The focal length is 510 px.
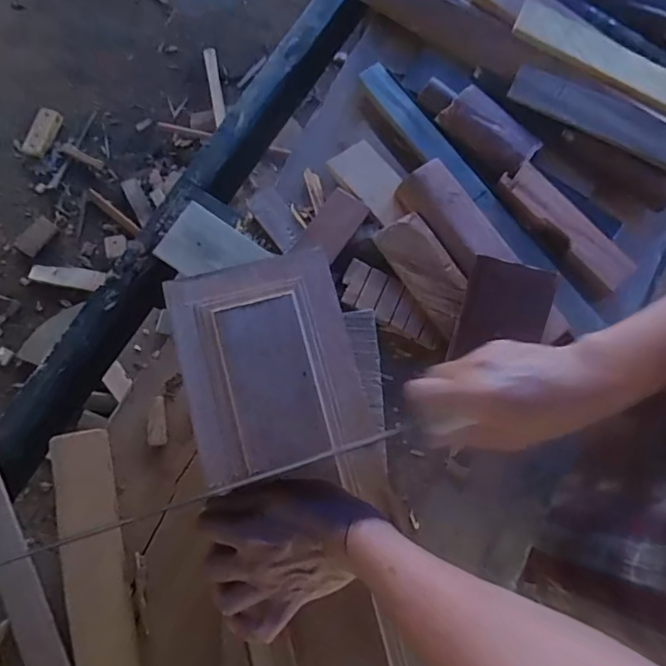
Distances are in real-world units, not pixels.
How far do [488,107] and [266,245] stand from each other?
279 mm

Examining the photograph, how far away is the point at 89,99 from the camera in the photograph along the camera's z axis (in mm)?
1327

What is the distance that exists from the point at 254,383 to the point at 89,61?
1.346m

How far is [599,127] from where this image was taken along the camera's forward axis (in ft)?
1.751

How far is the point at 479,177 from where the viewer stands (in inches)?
21.19

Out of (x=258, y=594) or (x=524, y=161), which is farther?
(x=524, y=161)

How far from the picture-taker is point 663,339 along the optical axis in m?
0.308

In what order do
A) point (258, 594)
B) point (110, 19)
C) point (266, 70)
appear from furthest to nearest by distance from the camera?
point (110, 19)
point (266, 70)
point (258, 594)

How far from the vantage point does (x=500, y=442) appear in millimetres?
356

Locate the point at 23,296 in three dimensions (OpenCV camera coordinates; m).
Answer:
(-0.734, -0.086, 1.200)

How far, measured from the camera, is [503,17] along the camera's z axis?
0.556 meters

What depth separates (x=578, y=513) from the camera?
66.3 cm

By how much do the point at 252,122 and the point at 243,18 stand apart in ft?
3.549

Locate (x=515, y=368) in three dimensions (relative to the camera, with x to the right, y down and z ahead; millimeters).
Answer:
(122, 24, 339)

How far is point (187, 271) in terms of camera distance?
1.700 ft

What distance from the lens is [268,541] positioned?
0.359m

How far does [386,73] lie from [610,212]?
29.4 cm

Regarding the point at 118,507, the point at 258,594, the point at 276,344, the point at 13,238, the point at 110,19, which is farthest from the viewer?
the point at 110,19

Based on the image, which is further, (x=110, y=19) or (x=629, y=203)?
(x=110, y=19)

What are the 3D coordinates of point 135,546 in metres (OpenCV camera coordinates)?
(-0.187, 0.202, 0.480)

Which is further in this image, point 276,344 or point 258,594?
point 276,344

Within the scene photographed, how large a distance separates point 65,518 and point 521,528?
1.429 ft

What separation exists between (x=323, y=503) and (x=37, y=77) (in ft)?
4.802
